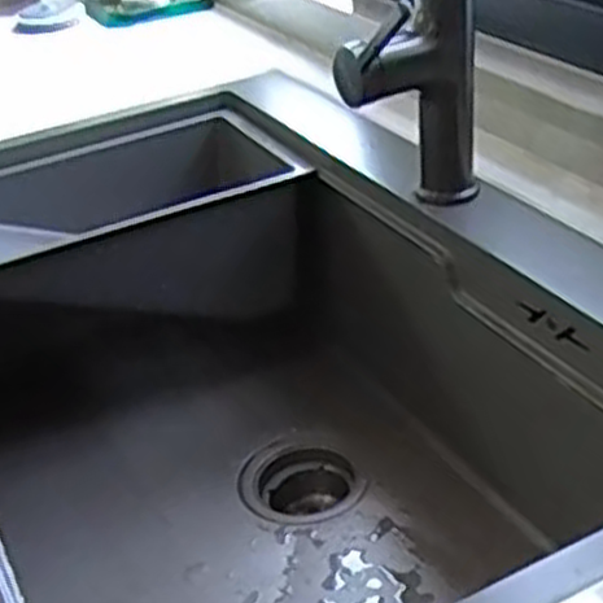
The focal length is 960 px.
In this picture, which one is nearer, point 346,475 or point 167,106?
point 346,475

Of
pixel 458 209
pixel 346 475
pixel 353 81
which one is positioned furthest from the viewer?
pixel 346 475

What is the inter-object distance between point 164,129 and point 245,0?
44.5 centimetres

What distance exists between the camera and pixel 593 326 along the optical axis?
0.611 m

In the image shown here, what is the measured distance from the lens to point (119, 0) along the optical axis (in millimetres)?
1342

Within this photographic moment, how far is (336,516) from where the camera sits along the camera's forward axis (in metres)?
0.787

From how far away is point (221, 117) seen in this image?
1.033m

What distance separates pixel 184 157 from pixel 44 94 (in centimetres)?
42.2

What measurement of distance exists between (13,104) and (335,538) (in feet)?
2.915

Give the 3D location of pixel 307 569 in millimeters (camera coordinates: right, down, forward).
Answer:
(5, 212, 739)

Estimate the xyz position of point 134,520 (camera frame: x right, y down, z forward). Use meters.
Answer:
(-0.143, 0.188, 0.805)

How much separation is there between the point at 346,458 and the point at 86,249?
299mm

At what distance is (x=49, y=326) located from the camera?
917 millimetres

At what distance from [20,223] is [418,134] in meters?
0.434

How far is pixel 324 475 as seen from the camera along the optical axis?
87.3 cm

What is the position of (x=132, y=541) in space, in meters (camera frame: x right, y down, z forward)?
(-0.140, 0.199, 0.779)

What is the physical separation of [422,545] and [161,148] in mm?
510

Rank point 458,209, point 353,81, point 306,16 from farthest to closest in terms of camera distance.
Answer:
point 306,16 > point 458,209 > point 353,81

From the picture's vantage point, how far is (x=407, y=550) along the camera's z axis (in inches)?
29.43

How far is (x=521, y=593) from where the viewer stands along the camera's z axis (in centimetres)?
40.9

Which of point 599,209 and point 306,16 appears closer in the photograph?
point 599,209

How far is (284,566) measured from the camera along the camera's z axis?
0.743 meters

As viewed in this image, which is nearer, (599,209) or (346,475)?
(599,209)
